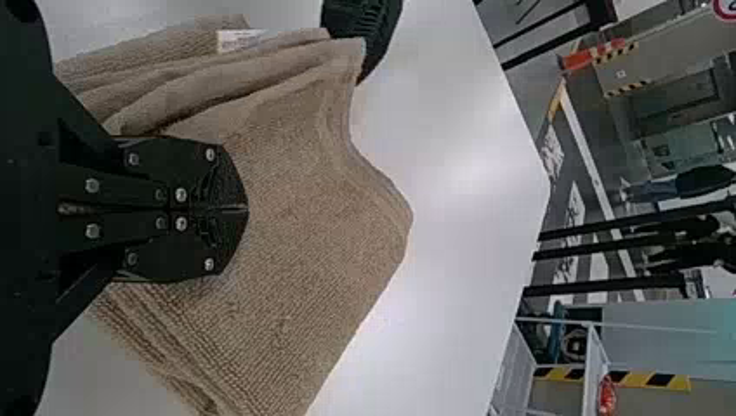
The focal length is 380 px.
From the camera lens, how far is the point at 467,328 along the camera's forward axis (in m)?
0.405

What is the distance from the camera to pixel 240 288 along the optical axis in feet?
0.602

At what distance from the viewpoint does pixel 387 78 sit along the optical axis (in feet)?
1.312

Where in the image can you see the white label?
[238,40]

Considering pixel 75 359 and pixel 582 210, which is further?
pixel 582 210

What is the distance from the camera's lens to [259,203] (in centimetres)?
20.8

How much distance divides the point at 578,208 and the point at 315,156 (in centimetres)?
451.5

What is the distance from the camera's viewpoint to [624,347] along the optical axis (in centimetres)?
207.5

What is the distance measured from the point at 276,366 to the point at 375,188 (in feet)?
0.444

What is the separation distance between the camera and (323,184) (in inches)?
9.50

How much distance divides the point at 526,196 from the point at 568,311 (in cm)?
230.0

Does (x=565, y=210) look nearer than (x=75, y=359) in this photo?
No

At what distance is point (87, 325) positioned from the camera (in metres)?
0.173

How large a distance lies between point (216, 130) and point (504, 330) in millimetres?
411

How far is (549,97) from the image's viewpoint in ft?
14.029

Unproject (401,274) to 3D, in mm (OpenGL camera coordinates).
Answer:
(26, -62, -344)

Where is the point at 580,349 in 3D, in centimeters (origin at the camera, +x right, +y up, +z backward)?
(125.6, -86.9, -226.9)

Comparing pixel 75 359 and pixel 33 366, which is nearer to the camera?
pixel 33 366
